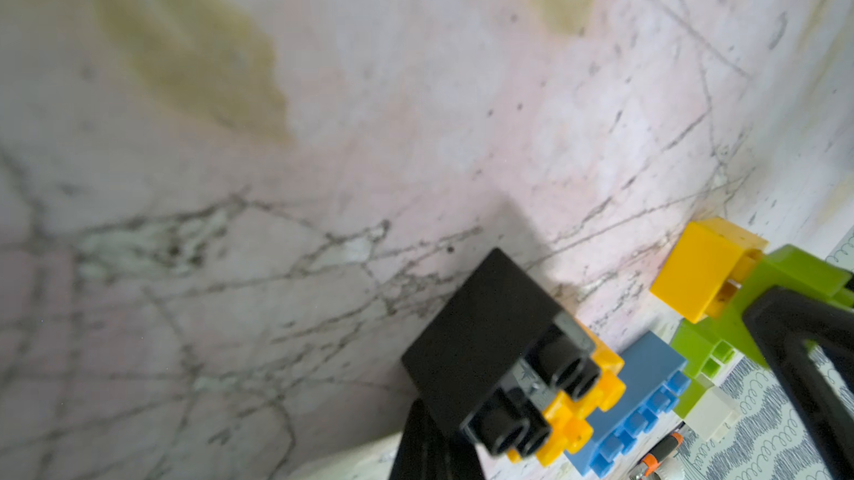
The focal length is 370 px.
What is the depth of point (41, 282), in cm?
3.9
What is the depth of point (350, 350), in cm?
7.0
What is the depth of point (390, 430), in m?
0.09
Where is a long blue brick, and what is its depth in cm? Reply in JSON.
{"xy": [651, 374], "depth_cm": 16.7}
